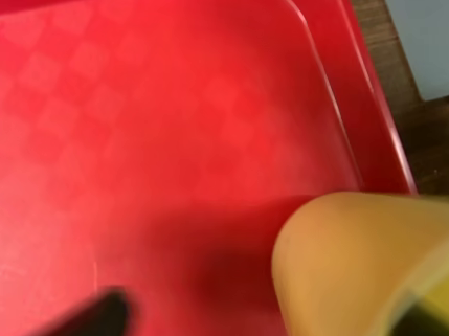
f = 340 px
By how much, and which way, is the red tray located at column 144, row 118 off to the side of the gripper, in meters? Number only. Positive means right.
-0.043

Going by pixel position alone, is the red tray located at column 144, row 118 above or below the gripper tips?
above

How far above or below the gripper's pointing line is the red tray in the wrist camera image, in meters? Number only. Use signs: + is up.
+0.037

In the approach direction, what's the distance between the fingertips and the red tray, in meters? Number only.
0.059

